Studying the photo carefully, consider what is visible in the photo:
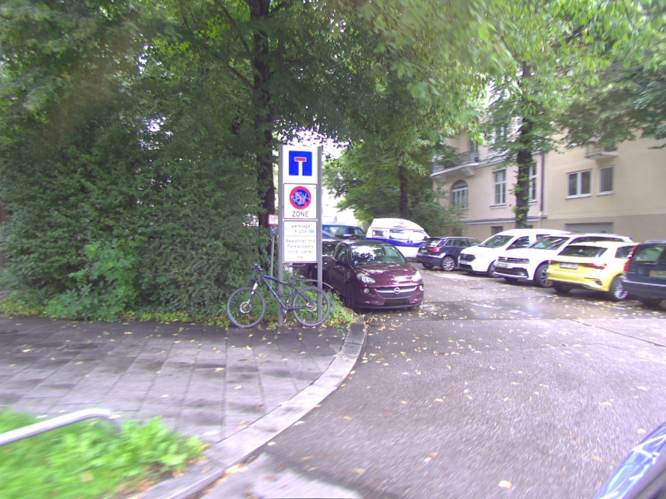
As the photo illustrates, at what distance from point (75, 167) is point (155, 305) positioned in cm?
272

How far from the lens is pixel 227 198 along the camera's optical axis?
26.5 feet

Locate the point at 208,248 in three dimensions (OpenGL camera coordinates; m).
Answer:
(-2.12, 0.03, -6.94)

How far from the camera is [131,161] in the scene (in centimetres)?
728

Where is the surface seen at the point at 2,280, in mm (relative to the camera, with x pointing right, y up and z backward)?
(-6545, -588, -7904)

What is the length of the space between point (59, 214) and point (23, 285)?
2131mm

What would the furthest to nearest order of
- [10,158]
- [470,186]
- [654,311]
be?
[470,186]
[654,311]
[10,158]

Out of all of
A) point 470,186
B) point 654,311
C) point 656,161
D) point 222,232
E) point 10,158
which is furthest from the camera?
point 470,186

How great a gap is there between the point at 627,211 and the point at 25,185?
24.1 m

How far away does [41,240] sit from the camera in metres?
7.24

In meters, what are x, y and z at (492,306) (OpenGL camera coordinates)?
(3.52, -1.22, -9.32)

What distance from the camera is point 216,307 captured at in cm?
726

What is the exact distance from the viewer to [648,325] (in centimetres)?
724

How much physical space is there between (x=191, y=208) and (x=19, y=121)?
3099mm

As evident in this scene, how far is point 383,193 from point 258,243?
90.7 feet

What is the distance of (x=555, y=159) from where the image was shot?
24777 mm

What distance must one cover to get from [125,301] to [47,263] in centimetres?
145

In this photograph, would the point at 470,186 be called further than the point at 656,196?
Yes

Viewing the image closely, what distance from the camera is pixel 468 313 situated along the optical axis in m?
8.46

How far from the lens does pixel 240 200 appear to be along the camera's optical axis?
776 cm

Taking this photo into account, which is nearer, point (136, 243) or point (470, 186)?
point (136, 243)

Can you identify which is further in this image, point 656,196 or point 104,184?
point 656,196

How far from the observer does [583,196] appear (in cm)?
2309
